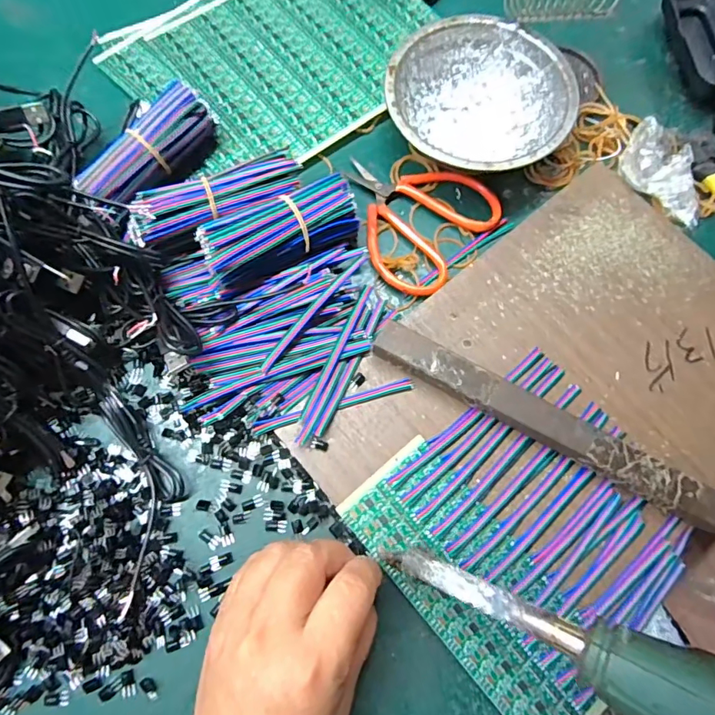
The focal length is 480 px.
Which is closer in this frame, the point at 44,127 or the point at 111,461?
the point at 111,461

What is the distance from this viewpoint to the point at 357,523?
0.887 ft

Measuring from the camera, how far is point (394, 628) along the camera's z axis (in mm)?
263

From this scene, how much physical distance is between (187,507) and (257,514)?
41 mm

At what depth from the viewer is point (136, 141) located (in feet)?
1.029

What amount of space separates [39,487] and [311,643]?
0.606ft

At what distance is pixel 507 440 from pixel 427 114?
24.6cm

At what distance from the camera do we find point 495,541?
270 mm

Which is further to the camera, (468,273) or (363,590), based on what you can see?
(468,273)

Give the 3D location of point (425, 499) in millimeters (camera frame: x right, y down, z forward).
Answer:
(39, 82, 276)

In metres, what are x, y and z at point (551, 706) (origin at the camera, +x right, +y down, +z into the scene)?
(0.100, 0.180, 0.246)

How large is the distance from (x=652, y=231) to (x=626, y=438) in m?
0.151

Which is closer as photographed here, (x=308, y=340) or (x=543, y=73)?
(x=308, y=340)

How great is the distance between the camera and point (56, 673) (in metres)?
0.252

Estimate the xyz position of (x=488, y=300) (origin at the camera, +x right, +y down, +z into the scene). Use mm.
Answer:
(86, -37, 316)

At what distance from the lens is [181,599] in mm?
263

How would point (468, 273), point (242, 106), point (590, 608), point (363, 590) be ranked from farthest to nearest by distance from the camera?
point (242, 106) → point (468, 273) → point (590, 608) → point (363, 590)

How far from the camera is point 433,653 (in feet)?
0.852

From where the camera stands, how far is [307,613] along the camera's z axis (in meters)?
0.214

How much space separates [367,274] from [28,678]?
29.3 cm

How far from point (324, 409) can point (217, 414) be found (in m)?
0.063

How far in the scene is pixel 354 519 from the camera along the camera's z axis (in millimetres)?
271

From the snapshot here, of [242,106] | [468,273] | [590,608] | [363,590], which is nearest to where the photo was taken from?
[363,590]
